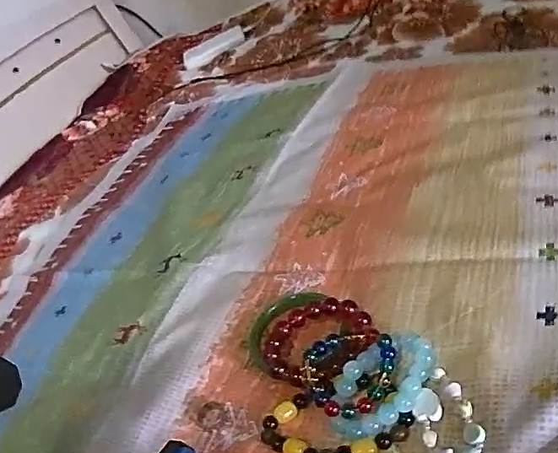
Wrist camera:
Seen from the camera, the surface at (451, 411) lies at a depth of 258 mm.
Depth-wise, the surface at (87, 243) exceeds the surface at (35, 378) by 183 mm.
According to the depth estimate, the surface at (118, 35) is 1311 mm from the camera.
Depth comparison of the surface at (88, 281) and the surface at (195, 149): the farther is the surface at (195, 149).
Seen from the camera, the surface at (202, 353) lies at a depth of 376 mm.
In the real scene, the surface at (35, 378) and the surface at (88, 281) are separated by 130 mm, point to point.
